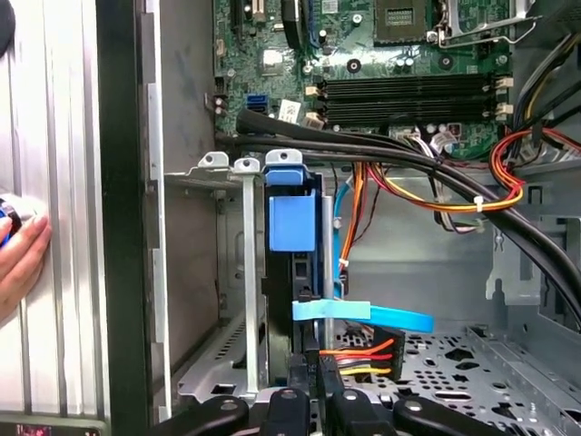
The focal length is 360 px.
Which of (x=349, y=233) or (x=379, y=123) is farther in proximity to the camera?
(x=379, y=123)

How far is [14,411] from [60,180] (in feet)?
0.794

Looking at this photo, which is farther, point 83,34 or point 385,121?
point 83,34

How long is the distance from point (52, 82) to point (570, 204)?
0.446 metres

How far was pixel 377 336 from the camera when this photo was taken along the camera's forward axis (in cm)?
18.1

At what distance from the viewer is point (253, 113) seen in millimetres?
246

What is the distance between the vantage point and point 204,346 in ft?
0.860

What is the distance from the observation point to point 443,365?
253 millimetres

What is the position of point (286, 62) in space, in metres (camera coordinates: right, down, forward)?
(-0.004, -0.136, 0.305)

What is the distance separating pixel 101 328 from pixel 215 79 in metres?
0.265

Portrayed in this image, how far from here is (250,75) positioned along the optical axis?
0.309 m

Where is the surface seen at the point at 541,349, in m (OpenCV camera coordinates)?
(0.178, 0.090, 0.252)

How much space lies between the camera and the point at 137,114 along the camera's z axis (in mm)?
160

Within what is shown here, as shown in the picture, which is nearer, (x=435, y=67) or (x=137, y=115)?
(x=137, y=115)

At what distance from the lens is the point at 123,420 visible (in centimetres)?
16.7

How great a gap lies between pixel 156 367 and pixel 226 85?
229 mm

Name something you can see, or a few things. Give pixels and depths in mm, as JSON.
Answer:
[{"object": "disk", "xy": [292, 226], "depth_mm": 171}]

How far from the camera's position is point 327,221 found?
179 mm
